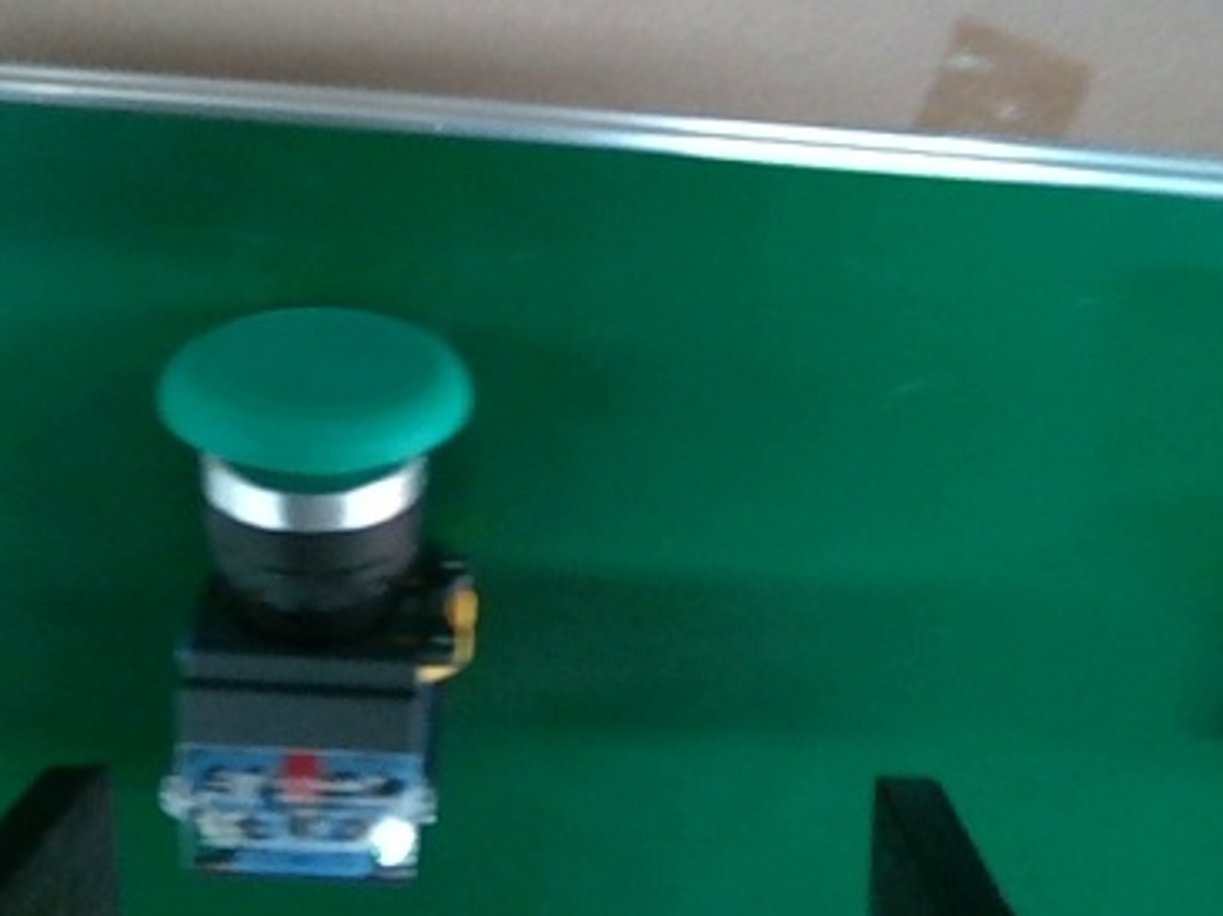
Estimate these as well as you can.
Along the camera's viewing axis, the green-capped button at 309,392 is 0.17 metres out.
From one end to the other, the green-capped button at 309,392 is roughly 0.04 metres.
